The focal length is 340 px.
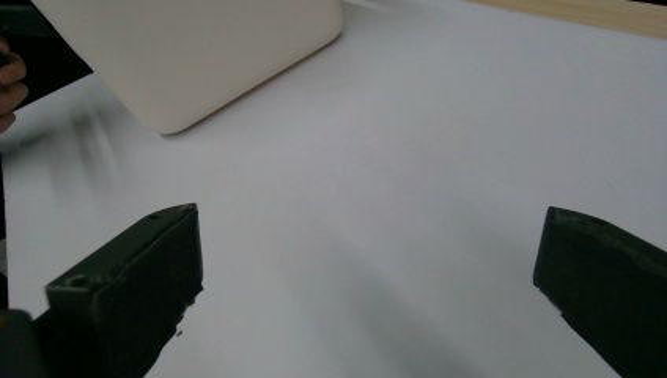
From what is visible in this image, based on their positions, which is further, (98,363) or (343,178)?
(343,178)

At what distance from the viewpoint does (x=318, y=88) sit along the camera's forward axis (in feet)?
1.08

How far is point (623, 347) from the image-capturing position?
6.6 centimetres

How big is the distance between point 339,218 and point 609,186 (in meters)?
0.16

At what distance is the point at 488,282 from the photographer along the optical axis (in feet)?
0.58

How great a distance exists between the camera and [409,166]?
0.781 feet

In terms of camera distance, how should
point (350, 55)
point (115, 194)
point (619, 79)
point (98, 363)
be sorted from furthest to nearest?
1. point (350, 55)
2. point (115, 194)
3. point (619, 79)
4. point (98, 363)

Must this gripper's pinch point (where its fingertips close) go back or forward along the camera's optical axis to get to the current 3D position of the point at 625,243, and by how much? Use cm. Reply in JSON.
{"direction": "back", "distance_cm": 4.8}

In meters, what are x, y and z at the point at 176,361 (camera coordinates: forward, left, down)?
(0.193, 0.089, 0.098)

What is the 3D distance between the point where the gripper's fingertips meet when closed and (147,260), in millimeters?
65

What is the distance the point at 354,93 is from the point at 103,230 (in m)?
0.24

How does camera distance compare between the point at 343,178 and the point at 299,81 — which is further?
the point at 299,81

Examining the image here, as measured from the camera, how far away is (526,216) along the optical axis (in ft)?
0.63

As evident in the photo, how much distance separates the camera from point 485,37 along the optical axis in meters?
0.32

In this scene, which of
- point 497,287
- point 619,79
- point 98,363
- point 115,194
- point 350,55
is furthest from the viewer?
point 350,55

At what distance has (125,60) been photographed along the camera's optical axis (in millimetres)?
269

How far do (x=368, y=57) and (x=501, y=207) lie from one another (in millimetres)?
210

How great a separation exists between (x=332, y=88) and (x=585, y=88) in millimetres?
200

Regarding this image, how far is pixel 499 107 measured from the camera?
253mm

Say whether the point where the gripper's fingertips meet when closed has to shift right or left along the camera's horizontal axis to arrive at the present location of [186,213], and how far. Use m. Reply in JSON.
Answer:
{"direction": "left", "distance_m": 0.044}

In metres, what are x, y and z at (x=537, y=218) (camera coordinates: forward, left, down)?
(0.190, -0.114, 0.016)

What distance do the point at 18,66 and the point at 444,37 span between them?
426 mm

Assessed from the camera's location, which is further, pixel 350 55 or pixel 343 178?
pixel 350 55

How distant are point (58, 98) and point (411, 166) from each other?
0.51 meters

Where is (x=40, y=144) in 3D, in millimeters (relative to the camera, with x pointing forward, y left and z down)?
(401, 346, -53)

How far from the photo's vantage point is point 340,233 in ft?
0.71

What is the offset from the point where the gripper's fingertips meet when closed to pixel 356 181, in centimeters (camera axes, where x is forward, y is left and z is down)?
(12.9, -0.8, -1.1)
